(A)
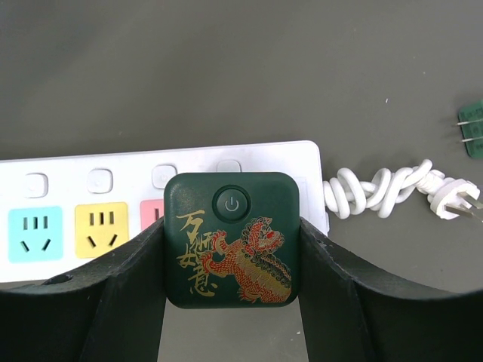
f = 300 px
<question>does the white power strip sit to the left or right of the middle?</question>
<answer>left</answer>
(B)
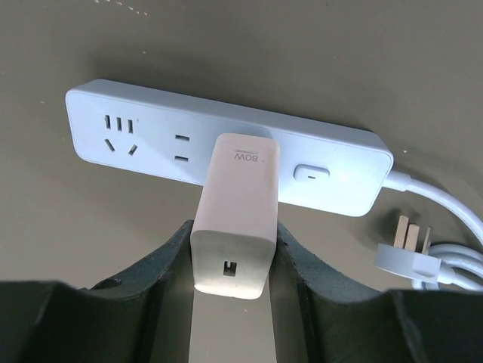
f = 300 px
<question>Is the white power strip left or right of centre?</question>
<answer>left</answer>
